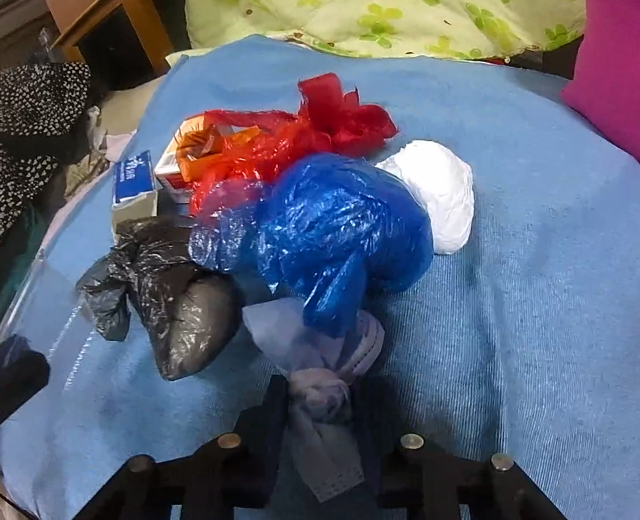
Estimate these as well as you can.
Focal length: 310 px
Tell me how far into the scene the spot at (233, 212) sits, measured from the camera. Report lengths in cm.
15.8 cm

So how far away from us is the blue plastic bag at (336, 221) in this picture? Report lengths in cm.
10.8 cm

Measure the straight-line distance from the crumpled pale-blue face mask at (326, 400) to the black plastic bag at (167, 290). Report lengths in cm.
9.8 cm

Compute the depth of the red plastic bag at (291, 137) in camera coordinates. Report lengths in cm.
17.7 cm

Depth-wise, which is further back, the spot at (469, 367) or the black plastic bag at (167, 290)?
the black plastic bag at (167, 290)

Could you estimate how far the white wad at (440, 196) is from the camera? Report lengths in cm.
13.9 cm

